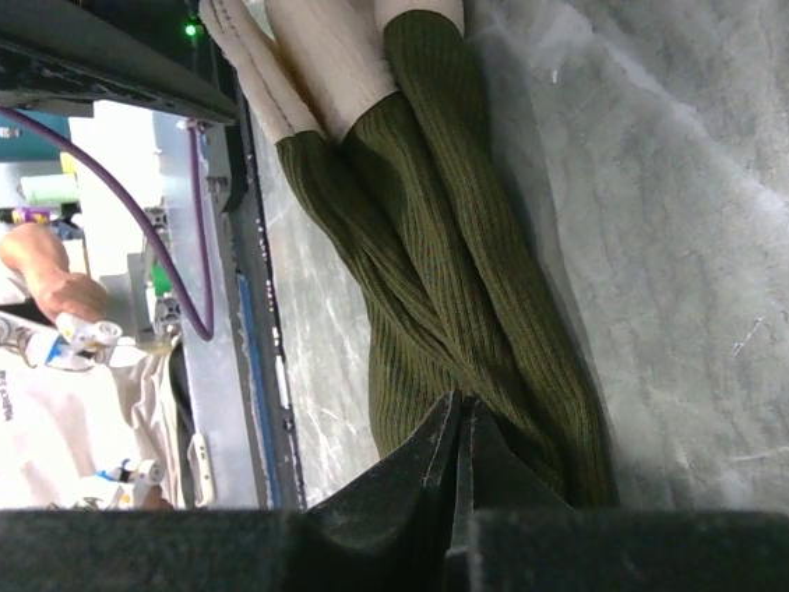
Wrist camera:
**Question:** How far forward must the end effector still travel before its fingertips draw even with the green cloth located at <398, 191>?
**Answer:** 31mm

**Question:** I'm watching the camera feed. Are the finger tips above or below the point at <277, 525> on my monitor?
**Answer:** above

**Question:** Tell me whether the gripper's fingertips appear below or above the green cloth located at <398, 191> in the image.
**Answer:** below

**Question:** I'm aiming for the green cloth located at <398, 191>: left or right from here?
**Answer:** left

